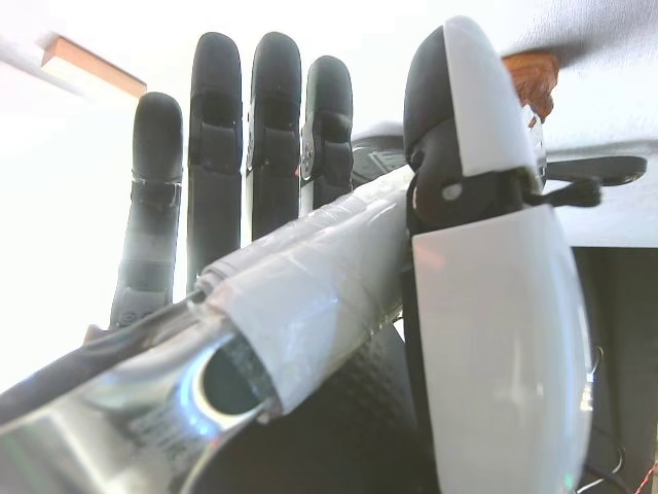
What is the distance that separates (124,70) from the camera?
0.721ft

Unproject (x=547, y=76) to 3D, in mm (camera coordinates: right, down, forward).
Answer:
(119, -100, 174)

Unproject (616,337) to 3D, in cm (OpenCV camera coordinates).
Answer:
(78.5, 22.3, 86.5)

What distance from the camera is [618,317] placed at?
86.9 centimetres

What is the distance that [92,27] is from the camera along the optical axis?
0.183 meters

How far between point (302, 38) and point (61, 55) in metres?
0.151

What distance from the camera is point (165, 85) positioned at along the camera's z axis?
236mm

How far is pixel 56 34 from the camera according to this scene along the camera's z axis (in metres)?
0.190

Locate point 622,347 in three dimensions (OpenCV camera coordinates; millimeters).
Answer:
(799, 250, 860)

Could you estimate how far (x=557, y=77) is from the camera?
7.06 inches

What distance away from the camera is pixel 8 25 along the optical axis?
0.184 m

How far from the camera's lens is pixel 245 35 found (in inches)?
7.38

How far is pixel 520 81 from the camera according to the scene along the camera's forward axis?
178 mm
